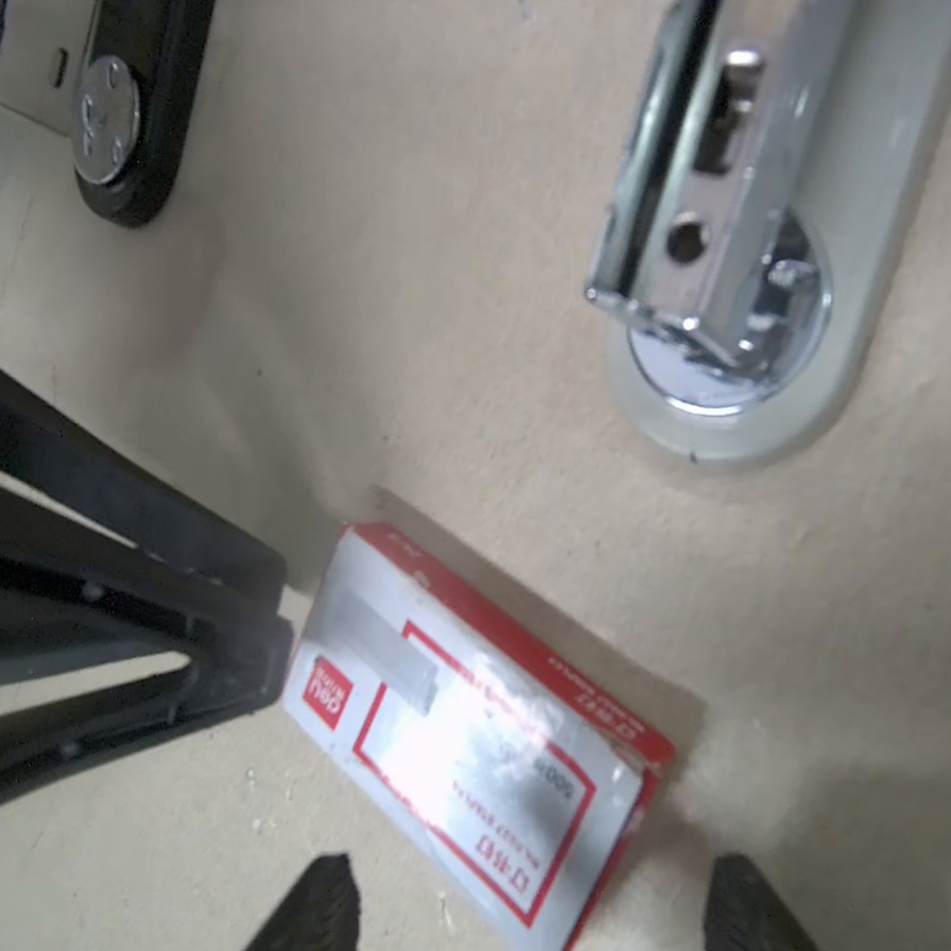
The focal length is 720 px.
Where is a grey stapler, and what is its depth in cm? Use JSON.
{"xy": [768, 202], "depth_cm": 8.3}
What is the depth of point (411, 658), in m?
0.13
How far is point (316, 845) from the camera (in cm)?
15.3
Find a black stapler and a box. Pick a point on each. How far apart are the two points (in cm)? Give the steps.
Black stapler: pixel (141, 34), depth ≈ 17.2 cm
Box: pixel (472, 739), depth ≈ 11.9 cm
Gap across the image ≈ 16.5 cm
Depth gap = 17.2 - 11.9 = 5.3 cm
Distance = √(gap across the image² + depth gap²) = √(16.5² + 5.3²) = 17.3 cm
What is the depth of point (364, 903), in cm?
14.7
